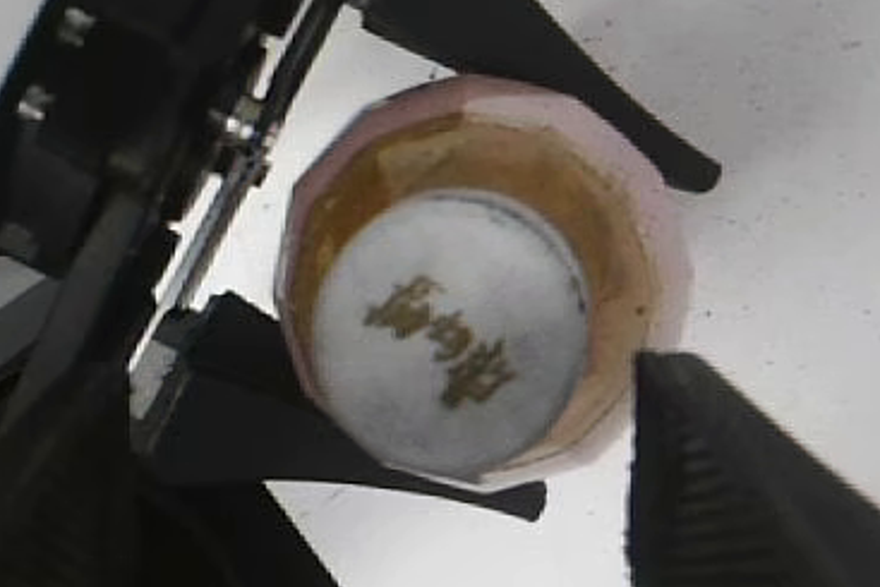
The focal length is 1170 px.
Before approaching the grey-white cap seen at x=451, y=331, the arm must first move 0.7 centimetres right and 1.0 centimetres up.
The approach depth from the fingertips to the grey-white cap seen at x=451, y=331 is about 0.7 centimetres.
